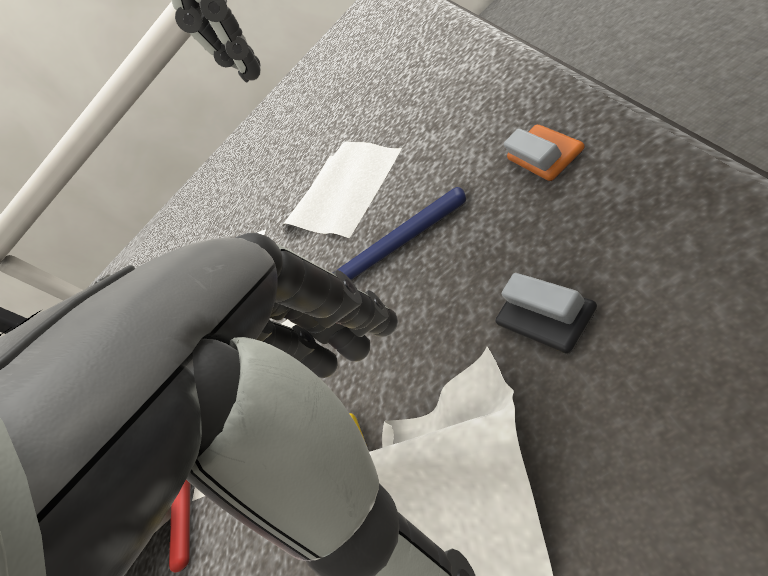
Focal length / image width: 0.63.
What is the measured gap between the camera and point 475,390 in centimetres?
23.0

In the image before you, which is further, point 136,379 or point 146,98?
point 146,98

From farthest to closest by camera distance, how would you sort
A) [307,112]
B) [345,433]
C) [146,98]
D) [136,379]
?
[146,98], [307,112], [345,433], [136,379]

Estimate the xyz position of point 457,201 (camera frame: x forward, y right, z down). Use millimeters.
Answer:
(319, 48, -56)

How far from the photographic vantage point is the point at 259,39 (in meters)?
1.963

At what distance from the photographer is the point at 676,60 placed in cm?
126.3

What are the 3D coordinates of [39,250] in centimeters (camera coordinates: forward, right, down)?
(229.3, -160.2, -17.4)

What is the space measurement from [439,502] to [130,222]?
96.94 inches

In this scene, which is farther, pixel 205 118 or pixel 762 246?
pixel 205 118

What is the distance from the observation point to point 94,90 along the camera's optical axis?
193.9cm

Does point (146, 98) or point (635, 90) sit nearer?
point (635, 90)

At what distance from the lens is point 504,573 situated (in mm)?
189

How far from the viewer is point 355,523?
0.272ft

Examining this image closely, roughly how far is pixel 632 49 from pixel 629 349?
1.497 metres

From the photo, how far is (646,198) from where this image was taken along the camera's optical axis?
237 mm

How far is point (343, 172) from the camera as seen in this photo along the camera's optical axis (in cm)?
44.3

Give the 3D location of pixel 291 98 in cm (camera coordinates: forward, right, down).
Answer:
(68.3, -12.8, -26.3)

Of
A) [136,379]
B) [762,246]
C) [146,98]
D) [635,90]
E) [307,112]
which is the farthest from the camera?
[146,98]

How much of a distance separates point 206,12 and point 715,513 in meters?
0.303

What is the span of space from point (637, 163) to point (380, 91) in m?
0.315

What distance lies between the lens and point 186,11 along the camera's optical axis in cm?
25.9

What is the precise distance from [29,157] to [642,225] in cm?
245.5

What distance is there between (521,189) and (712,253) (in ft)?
0.379
